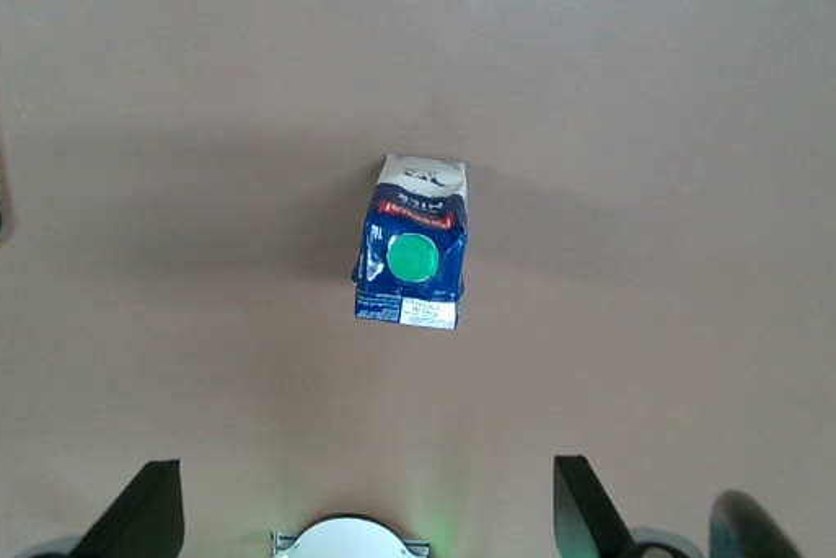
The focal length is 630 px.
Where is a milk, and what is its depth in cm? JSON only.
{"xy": [411, 265], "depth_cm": 42.2}
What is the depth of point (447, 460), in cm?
70.2
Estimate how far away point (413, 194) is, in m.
0.488
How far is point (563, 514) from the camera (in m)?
0.146
